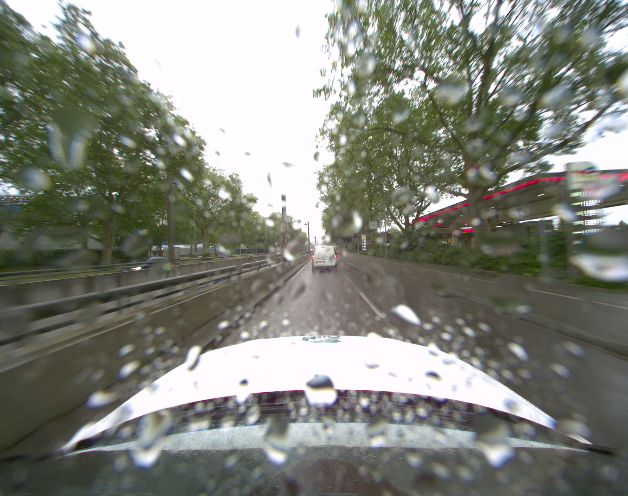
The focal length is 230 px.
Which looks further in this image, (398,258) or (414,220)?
(414,220)

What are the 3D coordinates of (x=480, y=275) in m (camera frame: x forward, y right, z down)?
(10.39, 7.18, 1.24)

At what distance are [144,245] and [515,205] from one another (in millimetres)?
55317

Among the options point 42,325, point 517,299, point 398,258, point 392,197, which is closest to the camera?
point 517,299

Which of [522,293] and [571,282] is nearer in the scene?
[522,293]

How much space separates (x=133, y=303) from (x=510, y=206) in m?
32.1

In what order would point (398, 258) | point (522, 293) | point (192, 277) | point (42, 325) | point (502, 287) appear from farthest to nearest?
point (398, 258)
point (192, 277)
point (42, 325)
point (502, 287)
point (522, 293)

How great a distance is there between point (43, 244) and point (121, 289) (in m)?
49.6

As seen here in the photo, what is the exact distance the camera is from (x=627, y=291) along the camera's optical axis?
6234 millimetres

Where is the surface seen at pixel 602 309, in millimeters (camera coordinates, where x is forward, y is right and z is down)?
(4787, 5793, 1273)

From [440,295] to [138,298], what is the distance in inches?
577

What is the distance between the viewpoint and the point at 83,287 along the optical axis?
9.86 meters

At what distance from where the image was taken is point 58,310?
889 cm

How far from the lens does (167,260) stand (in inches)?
613

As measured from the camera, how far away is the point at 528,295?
20.5ft

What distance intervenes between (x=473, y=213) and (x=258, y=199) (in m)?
39.7

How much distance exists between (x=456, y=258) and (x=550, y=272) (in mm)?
5470

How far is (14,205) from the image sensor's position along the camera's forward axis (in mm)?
21765

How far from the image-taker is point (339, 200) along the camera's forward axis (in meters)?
37.9

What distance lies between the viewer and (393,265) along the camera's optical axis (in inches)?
726

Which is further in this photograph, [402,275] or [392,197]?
[392,197]

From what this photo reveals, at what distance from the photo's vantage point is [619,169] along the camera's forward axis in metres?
14.9

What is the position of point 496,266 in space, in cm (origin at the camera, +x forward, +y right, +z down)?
(1125, 852, 93)
